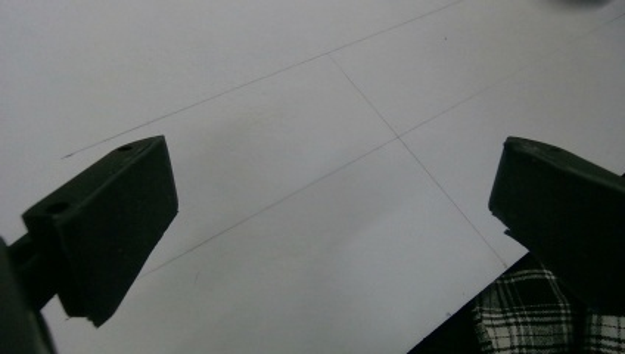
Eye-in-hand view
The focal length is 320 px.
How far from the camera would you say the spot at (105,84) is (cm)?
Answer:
22.5
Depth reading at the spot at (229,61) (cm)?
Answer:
24.6
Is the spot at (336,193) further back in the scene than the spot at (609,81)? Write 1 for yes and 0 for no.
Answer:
0
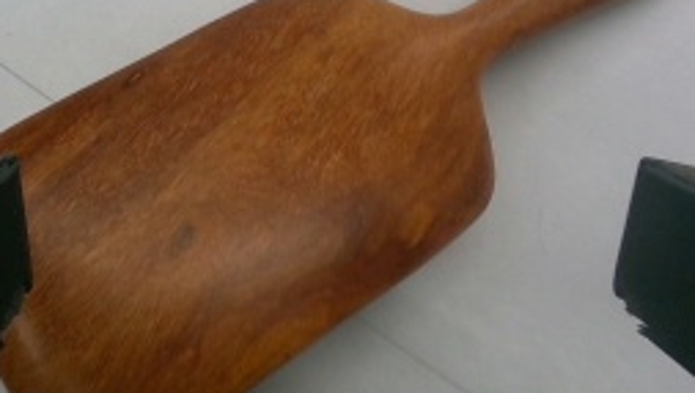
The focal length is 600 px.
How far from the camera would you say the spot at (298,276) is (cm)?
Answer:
13.3
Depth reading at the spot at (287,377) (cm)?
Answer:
17.2
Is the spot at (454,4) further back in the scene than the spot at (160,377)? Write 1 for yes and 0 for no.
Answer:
1
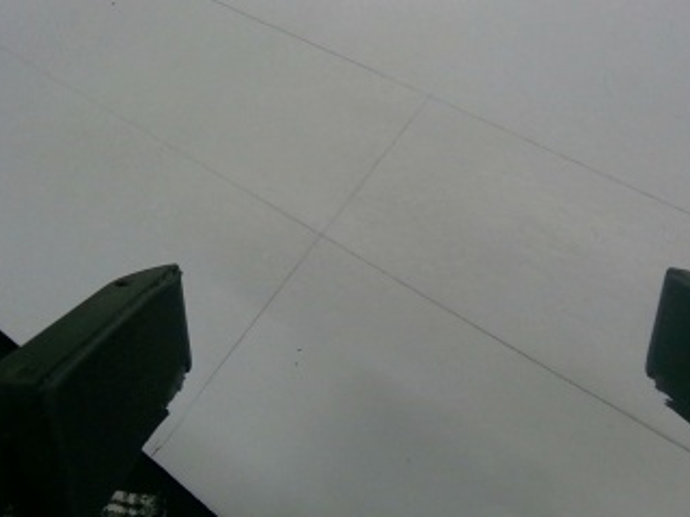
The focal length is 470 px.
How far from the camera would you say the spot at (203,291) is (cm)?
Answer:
20.5
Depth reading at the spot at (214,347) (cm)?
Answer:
19.4
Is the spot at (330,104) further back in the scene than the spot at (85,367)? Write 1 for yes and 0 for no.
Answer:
1
